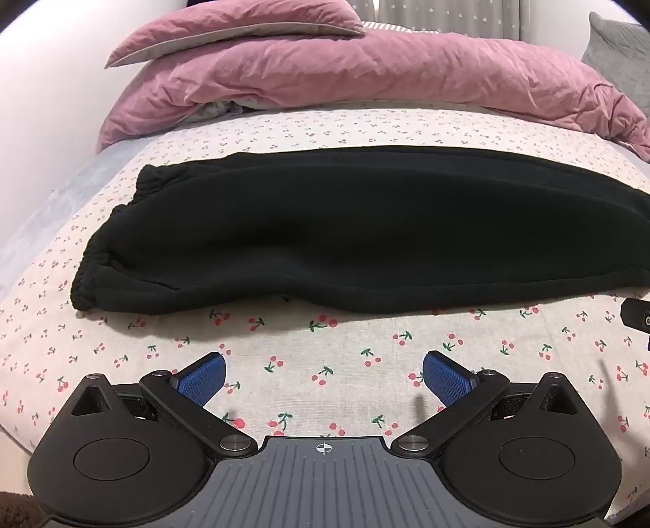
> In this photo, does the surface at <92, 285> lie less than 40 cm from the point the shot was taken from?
yes
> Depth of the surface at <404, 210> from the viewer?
It's roughly 19.4 cm from the lens.
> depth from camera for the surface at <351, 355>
It's roughly 16.7 cm from the lens.
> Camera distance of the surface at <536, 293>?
Depth: 17.6 cm.
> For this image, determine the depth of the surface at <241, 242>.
Somewhere near 21.1 cm.
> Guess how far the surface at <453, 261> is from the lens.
Depth: 19.3 cm.
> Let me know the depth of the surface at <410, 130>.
The depth is 45.5 cm.
